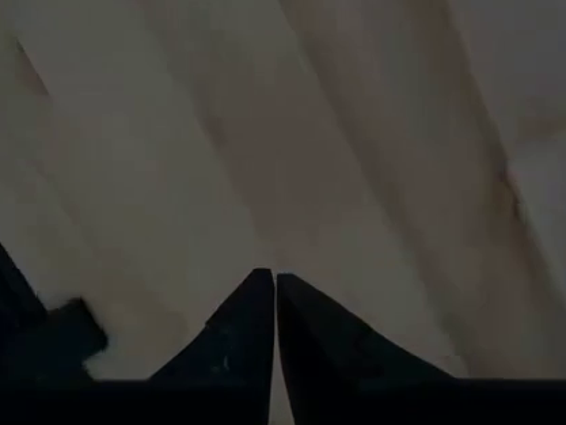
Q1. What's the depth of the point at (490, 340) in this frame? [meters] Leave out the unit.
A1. 0.192

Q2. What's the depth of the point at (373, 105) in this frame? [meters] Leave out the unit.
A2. 0.168

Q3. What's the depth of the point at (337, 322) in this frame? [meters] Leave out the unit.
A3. 0.078

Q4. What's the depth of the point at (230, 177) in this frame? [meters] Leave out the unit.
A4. 0.176

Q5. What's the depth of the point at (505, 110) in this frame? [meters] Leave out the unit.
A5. 0.168

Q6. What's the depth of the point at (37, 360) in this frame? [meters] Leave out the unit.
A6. 0.192

